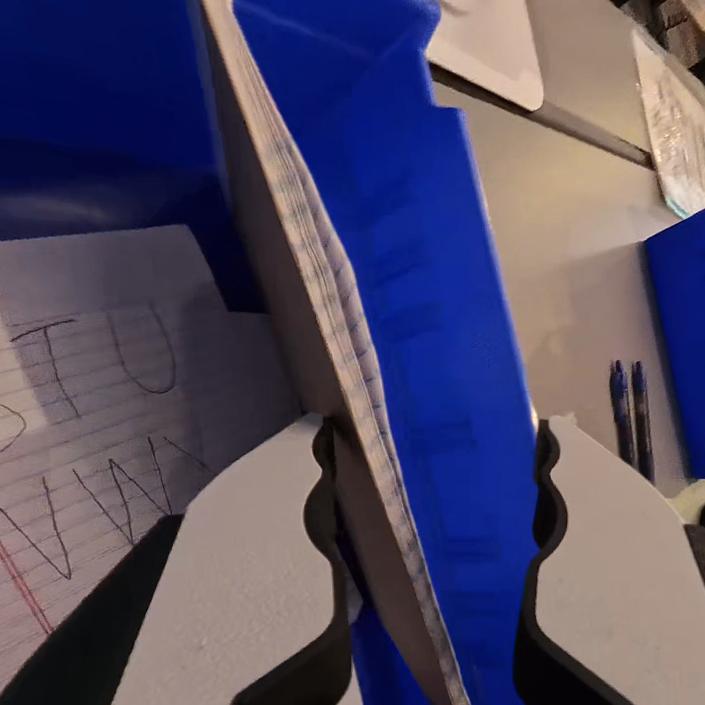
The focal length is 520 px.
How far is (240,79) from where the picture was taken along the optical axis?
11.9cm

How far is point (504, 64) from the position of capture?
0.424 meters

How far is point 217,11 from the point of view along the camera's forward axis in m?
0.119

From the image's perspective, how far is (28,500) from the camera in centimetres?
17.2

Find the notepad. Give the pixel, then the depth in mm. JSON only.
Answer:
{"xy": [317, 261], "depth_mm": 124}

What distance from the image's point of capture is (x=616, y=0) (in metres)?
0.948

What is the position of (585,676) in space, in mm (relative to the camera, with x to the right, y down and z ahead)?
(30, 41, 55)

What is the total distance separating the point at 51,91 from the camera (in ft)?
0.629

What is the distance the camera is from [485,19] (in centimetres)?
41.9

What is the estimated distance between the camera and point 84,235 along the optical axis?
0.208 meters

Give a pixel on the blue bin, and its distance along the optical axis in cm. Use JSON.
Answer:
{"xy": [424, 301], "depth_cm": 20.5}
